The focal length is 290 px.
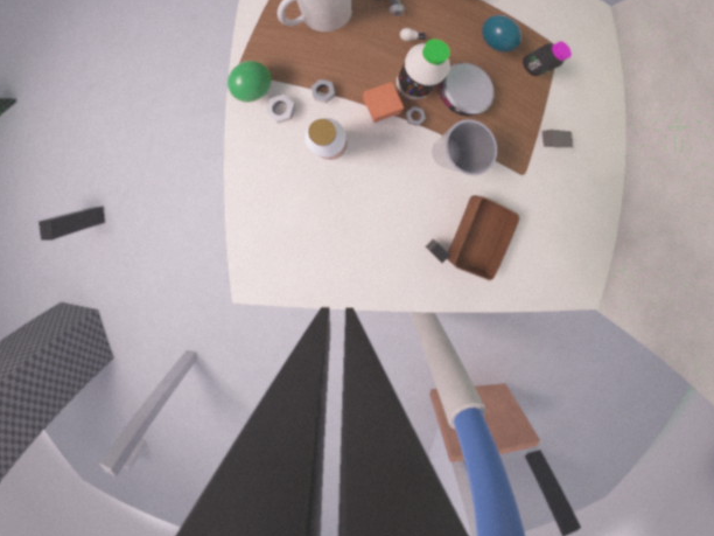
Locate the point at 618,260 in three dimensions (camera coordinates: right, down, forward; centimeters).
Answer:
(58.8, -1.6, 46.4)

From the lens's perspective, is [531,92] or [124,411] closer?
[531,92]

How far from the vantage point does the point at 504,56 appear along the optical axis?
1.177 feet

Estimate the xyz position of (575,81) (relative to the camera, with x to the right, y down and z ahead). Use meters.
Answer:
(0.422, -0.357, 0.362)

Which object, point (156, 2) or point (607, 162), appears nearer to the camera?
point (607, 162)

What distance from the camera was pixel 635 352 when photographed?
4.697 ft

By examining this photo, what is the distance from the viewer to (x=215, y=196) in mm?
1094

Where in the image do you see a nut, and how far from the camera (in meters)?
[419,112], 0.388 meters

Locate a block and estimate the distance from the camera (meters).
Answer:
(438, 251), 0.435 meters

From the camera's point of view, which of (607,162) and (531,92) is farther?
(607,162)

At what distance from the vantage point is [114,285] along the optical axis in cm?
121.5

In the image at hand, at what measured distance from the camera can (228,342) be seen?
131.2 cm

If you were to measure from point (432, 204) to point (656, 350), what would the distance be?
54.3cm

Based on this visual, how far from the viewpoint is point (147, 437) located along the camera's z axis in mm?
1626

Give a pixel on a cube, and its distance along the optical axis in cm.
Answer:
[383, 102], 35.5 cm

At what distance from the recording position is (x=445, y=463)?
1.30m

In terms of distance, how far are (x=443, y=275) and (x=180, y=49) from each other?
1419mm

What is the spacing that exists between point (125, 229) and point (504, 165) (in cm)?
157.0

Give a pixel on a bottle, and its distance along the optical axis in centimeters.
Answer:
[424,69], 28.4 centimeters

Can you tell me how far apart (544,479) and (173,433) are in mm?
2739

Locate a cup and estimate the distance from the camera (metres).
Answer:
[466, 148], 0.391 metres

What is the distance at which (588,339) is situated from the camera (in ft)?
4.45
